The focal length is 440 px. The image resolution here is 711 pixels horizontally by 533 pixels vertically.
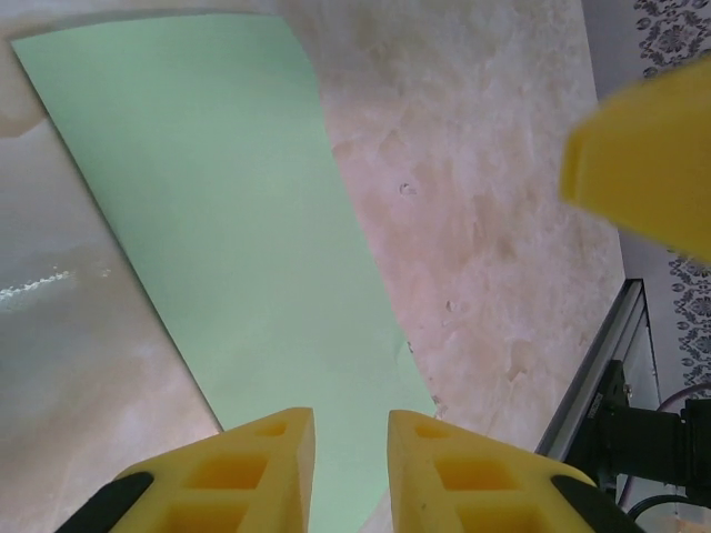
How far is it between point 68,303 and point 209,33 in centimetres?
9.9

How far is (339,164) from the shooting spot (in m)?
0.190

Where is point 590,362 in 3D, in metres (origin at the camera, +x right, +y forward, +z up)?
(0.244, 0.438, -0.093)

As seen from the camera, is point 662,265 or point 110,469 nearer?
point 110,469

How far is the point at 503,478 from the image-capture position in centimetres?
6.7

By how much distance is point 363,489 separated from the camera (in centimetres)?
18.8

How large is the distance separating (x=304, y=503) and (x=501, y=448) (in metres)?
0.037

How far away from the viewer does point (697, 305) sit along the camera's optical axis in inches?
24.11

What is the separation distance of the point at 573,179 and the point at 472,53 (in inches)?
10.31

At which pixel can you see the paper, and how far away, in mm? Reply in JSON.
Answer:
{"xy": [233, 222], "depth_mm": 150}

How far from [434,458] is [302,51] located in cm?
16.5

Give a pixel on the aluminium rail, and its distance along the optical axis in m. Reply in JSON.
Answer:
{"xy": [589, 390], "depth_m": 0.421}

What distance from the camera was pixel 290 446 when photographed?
0.072 m

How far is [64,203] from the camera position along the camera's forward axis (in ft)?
0.372

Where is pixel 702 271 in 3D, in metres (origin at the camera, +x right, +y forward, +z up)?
(0.488, 0.595, -0.002)

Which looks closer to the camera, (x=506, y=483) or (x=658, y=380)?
(x=506, y=483)

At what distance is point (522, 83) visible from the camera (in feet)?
1.155

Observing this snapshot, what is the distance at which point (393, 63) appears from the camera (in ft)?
0.733

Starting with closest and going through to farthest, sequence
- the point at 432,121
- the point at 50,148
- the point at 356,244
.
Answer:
the point at 50,148, the point at 356,244, the point at 432,121
